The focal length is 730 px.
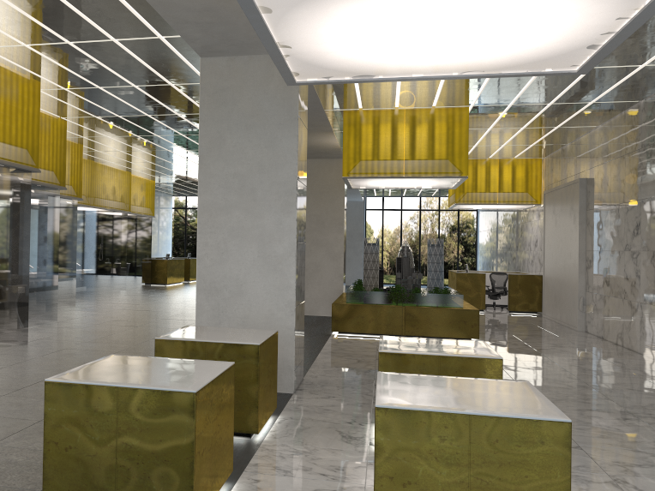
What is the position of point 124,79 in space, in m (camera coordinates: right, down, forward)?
(-4.40, -3.66, 15.52)

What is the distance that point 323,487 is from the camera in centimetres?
715

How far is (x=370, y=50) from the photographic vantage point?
7.06 metres

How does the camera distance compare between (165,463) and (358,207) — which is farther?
(358,207)

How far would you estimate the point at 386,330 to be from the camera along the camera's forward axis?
64.7ft

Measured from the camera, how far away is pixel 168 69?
14.7 metres

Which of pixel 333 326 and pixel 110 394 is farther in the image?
pixel 333 326

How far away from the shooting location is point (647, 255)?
60.4ft

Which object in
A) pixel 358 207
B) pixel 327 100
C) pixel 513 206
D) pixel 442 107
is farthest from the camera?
pixel 358 207

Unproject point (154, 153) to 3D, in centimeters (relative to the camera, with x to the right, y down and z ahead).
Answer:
(-673, -361, 2806)

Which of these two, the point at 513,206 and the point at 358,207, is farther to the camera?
the point at 358,207

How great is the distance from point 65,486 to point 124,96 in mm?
13103

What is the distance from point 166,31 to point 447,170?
30.6ft

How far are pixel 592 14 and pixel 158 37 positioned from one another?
8115mm

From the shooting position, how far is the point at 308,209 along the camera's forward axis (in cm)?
2546

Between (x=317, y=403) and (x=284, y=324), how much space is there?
1355 millimetres

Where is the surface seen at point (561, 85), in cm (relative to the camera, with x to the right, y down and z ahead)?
(490, -344, 1694)

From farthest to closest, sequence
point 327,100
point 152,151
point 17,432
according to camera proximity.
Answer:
point 152,151 → point 327,100 → point 17,432

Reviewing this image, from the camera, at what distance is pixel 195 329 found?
970 cm

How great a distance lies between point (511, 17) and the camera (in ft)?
20.4

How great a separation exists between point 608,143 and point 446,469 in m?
18.0

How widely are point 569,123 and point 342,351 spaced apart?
1000 centimetres

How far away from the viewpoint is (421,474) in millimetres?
5452
